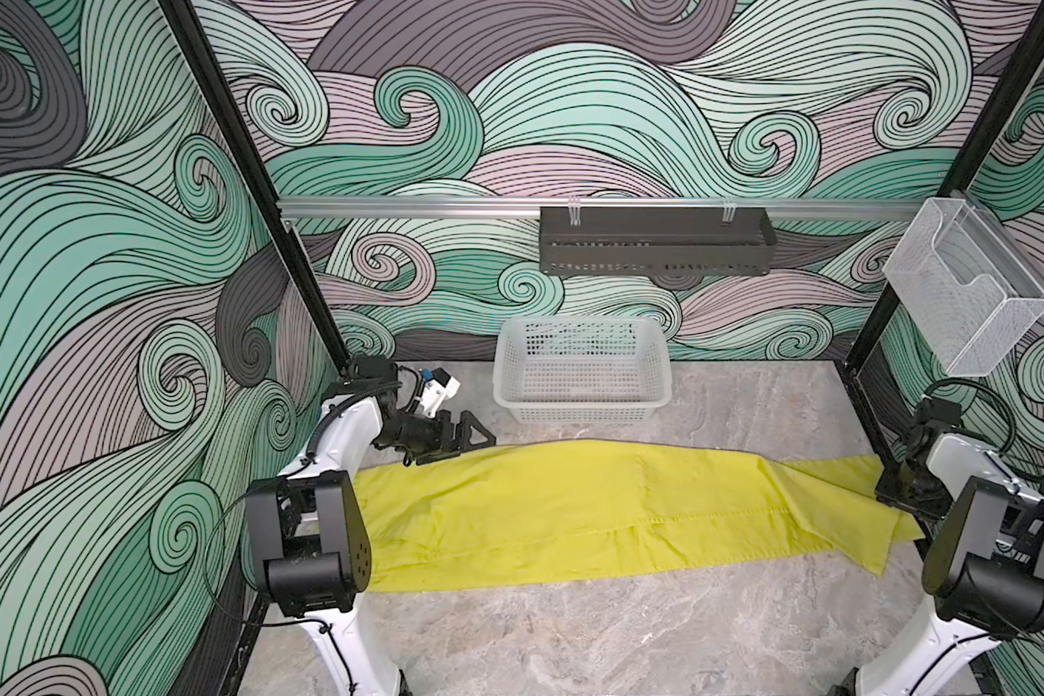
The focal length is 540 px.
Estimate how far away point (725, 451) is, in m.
1.085
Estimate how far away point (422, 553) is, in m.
0.921
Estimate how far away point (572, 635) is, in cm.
84.9
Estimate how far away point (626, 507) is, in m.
0.985
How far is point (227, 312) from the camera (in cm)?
86.9
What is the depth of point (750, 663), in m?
0.823
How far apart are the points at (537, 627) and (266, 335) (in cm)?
70.9
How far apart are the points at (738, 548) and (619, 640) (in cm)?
26.5
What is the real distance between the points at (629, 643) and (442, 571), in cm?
33.3
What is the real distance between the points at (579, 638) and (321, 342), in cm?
83.5
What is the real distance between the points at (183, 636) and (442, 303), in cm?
73.2
